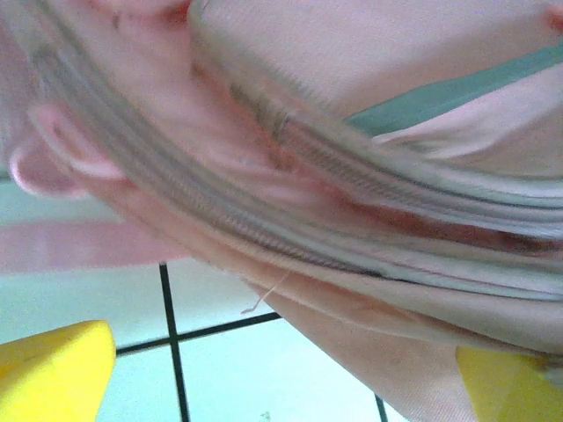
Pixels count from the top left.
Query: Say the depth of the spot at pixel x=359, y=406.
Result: It's roughly 18.4 centimeters from the lens.
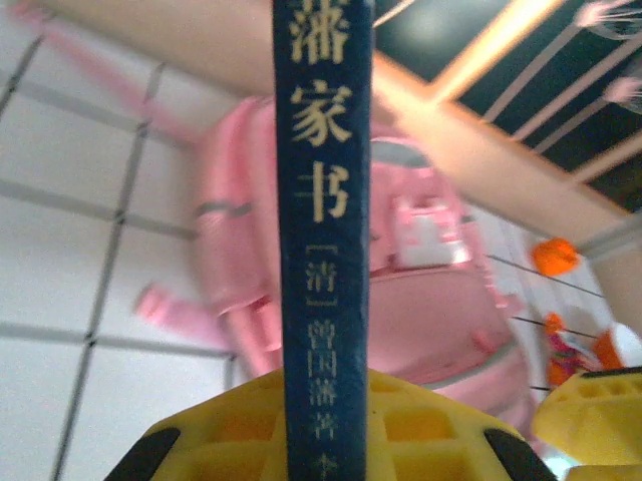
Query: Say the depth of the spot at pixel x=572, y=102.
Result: It's roughly 55.2 centimeters from the lens.
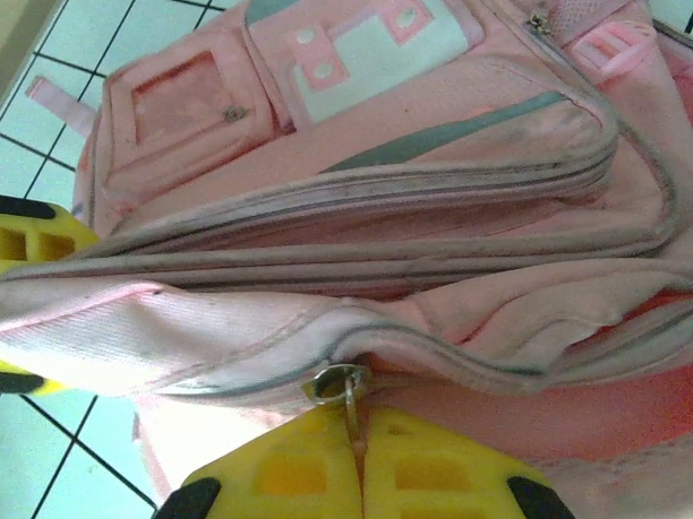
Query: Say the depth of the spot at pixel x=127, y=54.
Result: It's roughly 46.0 centimeters from the lens.
